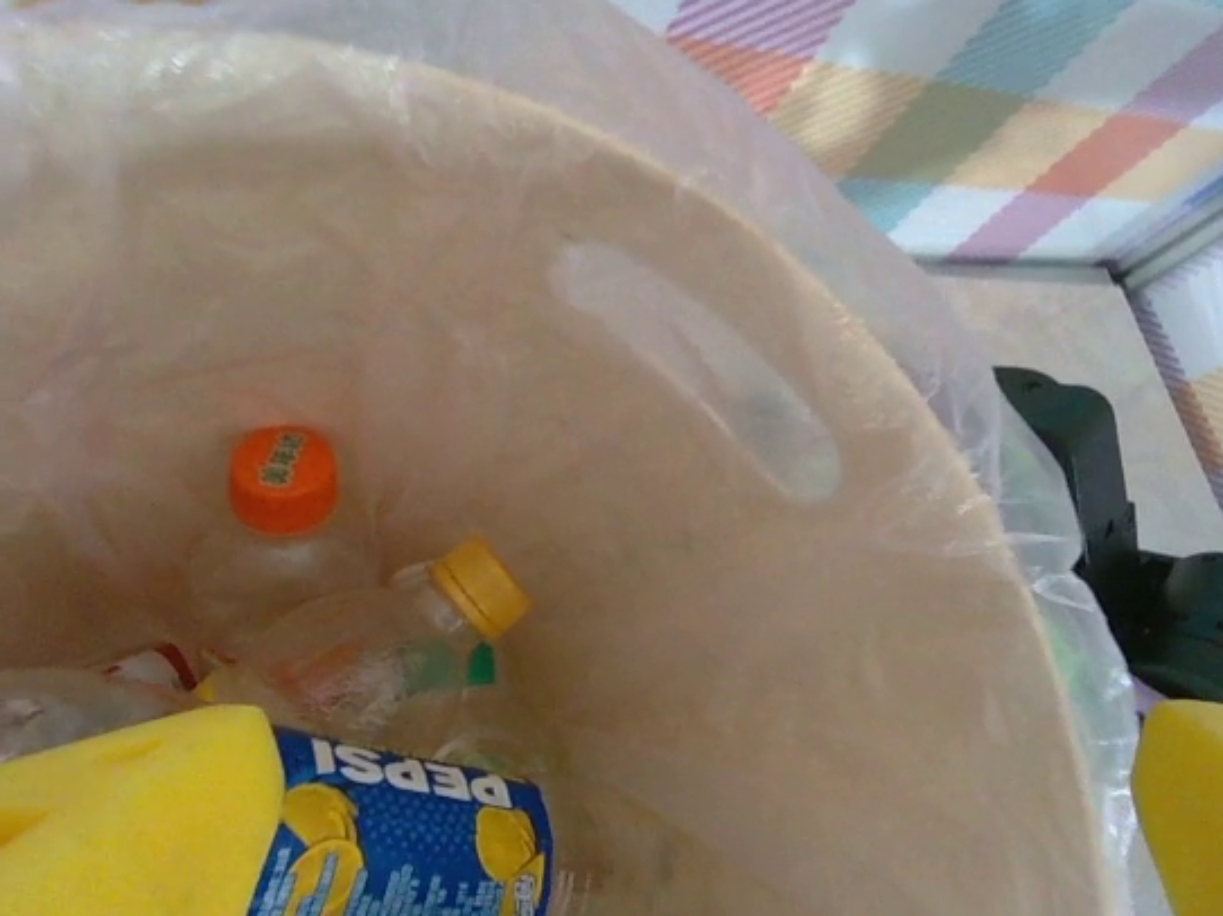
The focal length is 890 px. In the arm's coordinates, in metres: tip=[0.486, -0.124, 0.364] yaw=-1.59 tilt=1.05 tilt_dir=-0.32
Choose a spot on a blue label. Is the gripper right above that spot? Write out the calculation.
Blue label: pixel (398, 853)
Spot straight below the gripper: (416, 845)
Error right in the image ≈ -0.004 m
Error up in the image ≈ -0.002 m
Image right, in the arm's axes = (cos(yaw), sin(yaw)) = (cos(-1.59), sin(-1.59)) = (-0.019, -1.000)
Image up, in the arm's axes = (-sin(yaw), cos(yaw)) = (1.000, -0.019)
Move = error right × image right + error up × image up = -0.004 × (-0.019, -1.000) + (-0.002) × (1.000, -0.019) = (-0.002, 0.004) m
Target = tip + move = (0.486, -0.124) + (-0.002, 0.004) = (0.484, -0.120) m
Distance to move = √((-0.002)² + 0.004²) = 0.004 m
Lined up (within 0.02 m)? 0.004 < 0.02, so yes
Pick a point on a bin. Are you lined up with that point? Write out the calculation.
Bin: pixel (562, 357)
Spot straight below the gripper: (416, 845)
Error right in the image ≈ 0.012 m
Error up in the image ≈ 0.114 m
Image right, in the arm's axes = (cos(yaw), sin(yaw)) = (cos(-1.59), sin(-1.59)) = (-0.019, -1.000)
Image up, in the arm's axes = (-sin(yaw), cos(yaw)) = (1.000, -0.019)
Move = error right × image right + error up × image up = 0.012 × (-0.019, -1.000) + 0.114 × (1.000, -0.019) = (0.114, -0.014) m
Target = tip + move = (0.486, -0.124) + (0.114, -0.014) = (0.600, -0.138) m
Distance to move = √(0.114² + (-0.014)²) = 0.115 m
Lined up (within 0.02 m)? 0.115 ≥ 0.02, so no
